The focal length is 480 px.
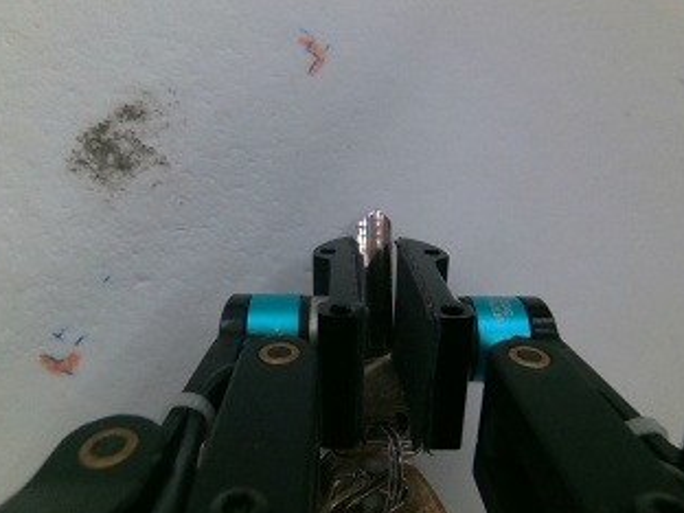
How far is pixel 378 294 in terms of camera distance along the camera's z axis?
3.80 inches

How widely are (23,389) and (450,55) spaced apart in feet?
0.440

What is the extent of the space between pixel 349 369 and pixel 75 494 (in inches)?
1.61

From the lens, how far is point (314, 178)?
0.120 meters

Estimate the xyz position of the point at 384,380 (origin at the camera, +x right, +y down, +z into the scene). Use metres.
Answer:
(0.008, 0.024, 0.094)

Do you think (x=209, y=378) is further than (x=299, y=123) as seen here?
No

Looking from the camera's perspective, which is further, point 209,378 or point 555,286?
point 555,286

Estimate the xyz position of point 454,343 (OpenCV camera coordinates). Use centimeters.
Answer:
(1.8, 1.4, 7.7)

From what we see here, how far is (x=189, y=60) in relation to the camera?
12.3cm

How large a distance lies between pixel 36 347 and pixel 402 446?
86mm

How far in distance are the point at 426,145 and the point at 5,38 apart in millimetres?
113

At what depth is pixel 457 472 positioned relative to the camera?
94 millimetres

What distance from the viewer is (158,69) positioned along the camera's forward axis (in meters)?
0.122

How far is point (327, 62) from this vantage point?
12.5 centimetres

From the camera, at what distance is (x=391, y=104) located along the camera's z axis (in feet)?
0.408

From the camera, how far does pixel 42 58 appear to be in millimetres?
120

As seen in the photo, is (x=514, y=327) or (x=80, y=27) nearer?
(x=514, y=327)

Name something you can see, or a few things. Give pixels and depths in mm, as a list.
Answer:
- metal key [373,235]: 116 mm
